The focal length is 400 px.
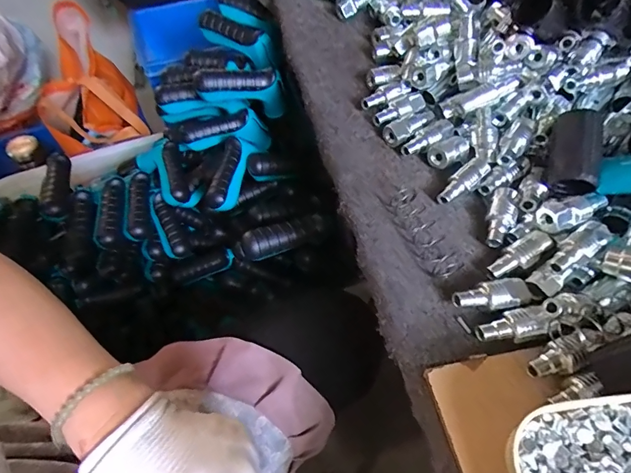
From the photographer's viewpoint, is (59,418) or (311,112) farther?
(311,112)

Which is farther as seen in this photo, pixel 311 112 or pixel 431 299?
pixel 311 112

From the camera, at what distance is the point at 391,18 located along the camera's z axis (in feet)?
1.510

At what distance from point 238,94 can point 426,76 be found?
0.256 m

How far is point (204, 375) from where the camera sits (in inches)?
15.86

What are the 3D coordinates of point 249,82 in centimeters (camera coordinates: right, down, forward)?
(-8.9, -20.6, 53.2)

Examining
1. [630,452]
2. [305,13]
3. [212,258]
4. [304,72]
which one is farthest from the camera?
[212,258]

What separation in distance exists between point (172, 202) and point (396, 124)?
0.370 m

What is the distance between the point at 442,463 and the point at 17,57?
146.2cm

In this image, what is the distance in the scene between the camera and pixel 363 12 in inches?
19.68

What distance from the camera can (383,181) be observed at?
1.230 feet

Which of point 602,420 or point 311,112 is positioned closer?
point 602,420

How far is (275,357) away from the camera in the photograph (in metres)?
0.410

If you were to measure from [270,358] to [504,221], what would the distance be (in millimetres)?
251

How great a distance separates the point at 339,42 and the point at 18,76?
1.037 m

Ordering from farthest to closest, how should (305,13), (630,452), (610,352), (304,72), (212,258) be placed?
(212,258), (305,13), (304,72), (610,352), (630,452)

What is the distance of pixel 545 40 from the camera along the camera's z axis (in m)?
0.391

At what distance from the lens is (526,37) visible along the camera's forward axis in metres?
0.384

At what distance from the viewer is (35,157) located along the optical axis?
3.079 ft

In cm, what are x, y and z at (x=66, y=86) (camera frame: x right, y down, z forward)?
(-55.3, -33.2, 85.3)

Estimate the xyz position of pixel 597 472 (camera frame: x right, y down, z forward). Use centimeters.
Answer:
(13.8, 11.6, 21.0)

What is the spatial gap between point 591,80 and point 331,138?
0.750ft

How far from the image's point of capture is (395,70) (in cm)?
42.9
